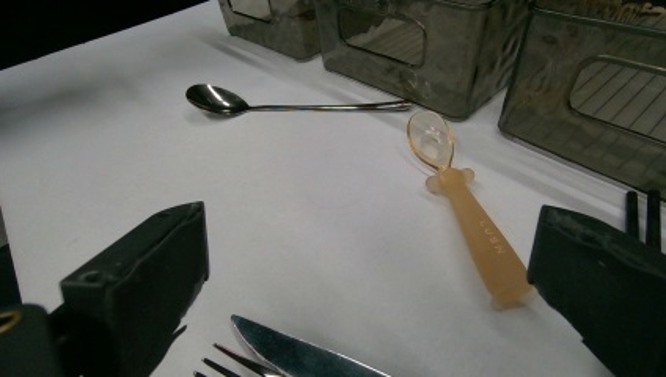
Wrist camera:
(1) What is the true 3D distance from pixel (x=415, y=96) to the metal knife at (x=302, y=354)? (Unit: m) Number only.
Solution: 0.191
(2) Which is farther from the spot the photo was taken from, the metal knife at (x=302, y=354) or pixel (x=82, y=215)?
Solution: pixel (x=82, y=215)
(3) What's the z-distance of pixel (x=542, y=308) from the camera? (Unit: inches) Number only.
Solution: 5.6
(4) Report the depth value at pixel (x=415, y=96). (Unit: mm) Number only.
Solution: 252
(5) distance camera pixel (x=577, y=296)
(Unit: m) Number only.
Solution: 0.070
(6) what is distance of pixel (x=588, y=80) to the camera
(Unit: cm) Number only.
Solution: 25.0
